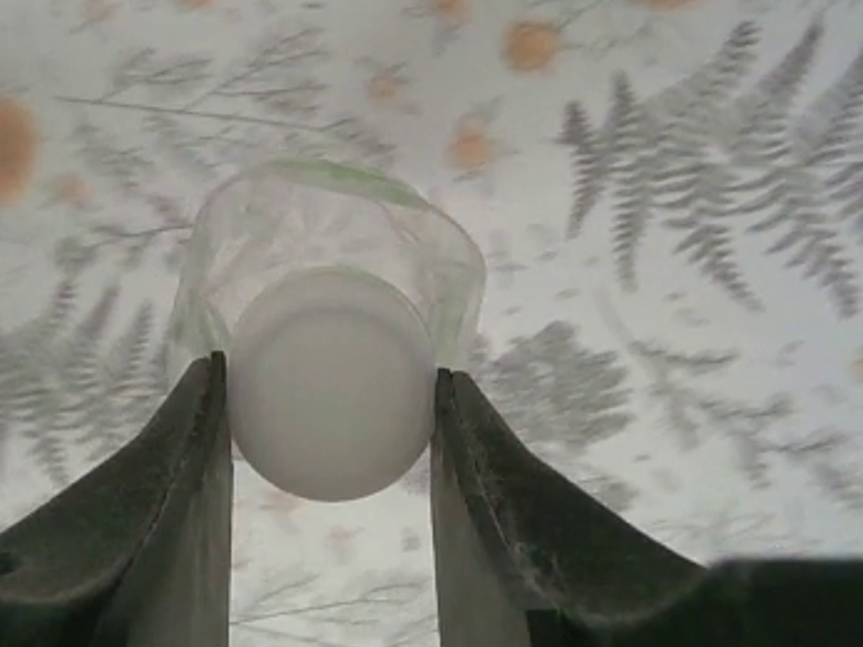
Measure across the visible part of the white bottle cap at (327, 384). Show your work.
True size ≈ 2.9 cm
Edge pixels: (230, 384), (433, 384)
Apparent size = 433 - 230 = 203 px
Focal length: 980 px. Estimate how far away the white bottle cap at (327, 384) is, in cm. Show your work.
Depth = focal length * true size / apparent size = 980 * 2.9 / 203 = 14.0 cm
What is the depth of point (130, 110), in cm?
41.1
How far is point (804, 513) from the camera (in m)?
0.336
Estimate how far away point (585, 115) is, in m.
0.353
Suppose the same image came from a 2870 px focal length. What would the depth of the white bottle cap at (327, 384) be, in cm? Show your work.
Depth = focal length * true size / apparent size = 2870 * 2.9 / 203 = 41.0 cm
